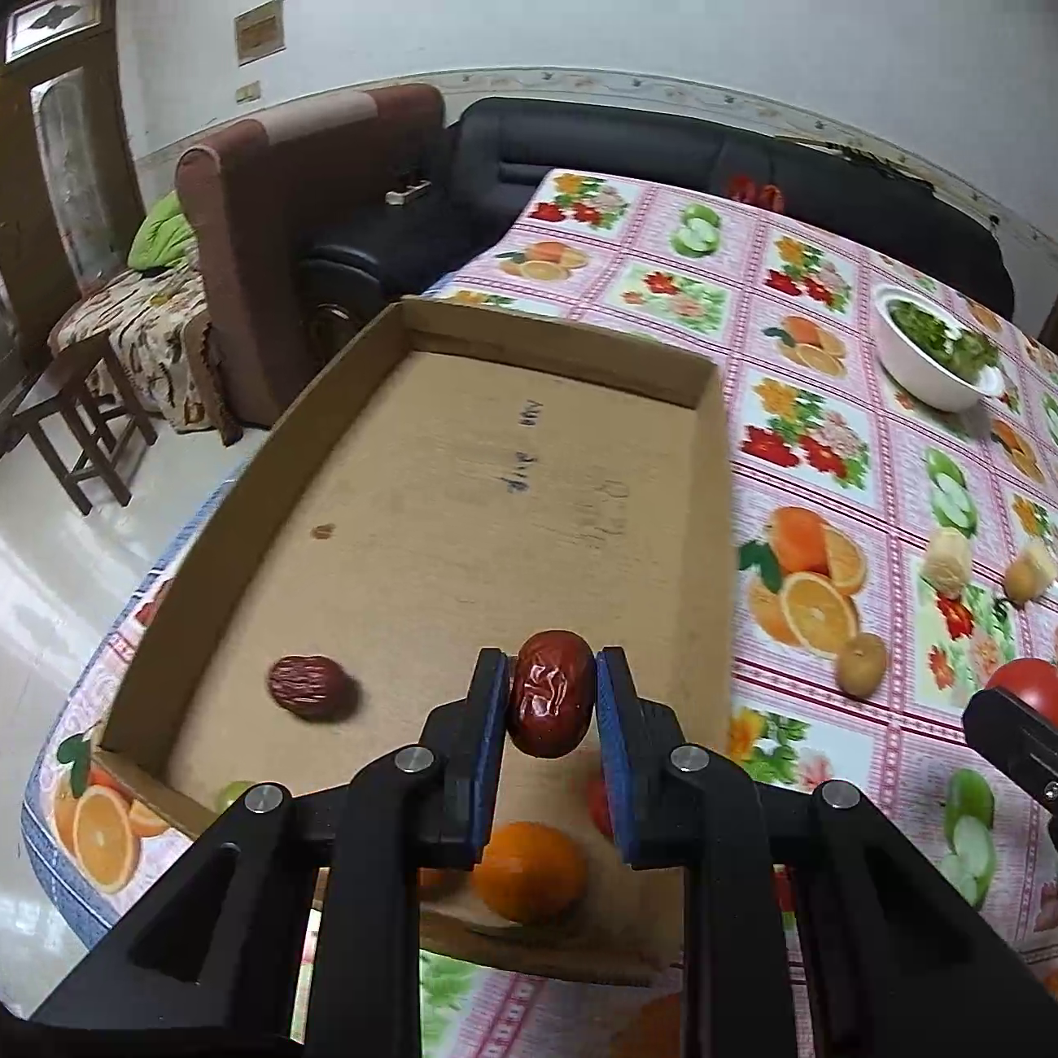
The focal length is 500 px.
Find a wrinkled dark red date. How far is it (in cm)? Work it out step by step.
Location: (554, 681)
Opposite edges: (543, 757), (562, 630)
Apparent size = sqrt((562 - 543)^2 + (757 - 630)^2) = 128 px
Real size ≈ 3.1 cm
Depth = focal length * real size / apparent size = 500 * 3.1 / 128 = 12.1 cm
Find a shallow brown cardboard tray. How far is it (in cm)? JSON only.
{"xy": [509, 475], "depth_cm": 25.0}
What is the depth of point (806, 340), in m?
0.372
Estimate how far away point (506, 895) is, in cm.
11.8
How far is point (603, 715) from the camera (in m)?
0.101
